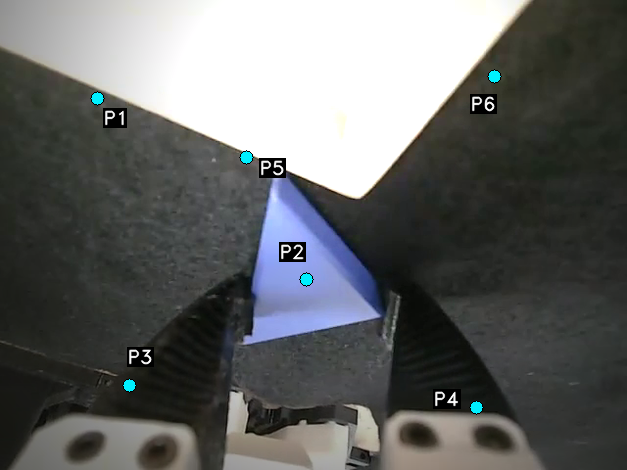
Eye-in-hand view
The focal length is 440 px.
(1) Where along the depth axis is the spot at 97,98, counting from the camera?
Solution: ~8.8cm
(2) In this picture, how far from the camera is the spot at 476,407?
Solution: ~8.2cm
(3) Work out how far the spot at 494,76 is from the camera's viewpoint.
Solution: ~7.7cm
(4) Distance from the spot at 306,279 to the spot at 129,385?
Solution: ~4.7cm
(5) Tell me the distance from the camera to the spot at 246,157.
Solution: ~9.5cm
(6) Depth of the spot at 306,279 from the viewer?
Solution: ~11.4cm
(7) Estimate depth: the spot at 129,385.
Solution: ~8.7cm
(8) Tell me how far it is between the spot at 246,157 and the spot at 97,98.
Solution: ~3.1cm
